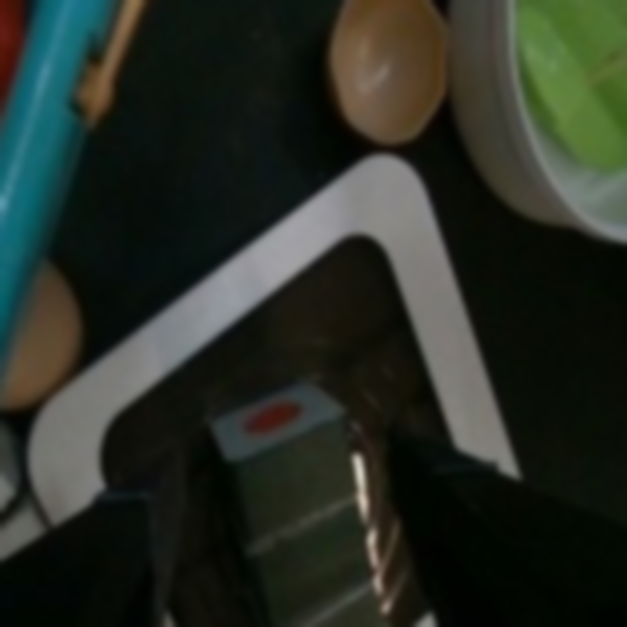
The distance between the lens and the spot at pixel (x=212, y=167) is 9.2 inches.
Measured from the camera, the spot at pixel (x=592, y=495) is 11.5 inches away.
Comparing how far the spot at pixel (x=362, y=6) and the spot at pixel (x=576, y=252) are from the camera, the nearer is the spot at pixel (x=362, y=6).
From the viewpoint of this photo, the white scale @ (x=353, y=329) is 9.3 inches away.
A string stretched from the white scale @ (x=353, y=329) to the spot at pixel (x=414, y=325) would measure 0.9 inches.
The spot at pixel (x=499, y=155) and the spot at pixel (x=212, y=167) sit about 4.1 inches from each other.
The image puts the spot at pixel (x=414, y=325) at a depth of 9.5 inches.
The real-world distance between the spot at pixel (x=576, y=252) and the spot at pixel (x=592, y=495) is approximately 3.3 inches.
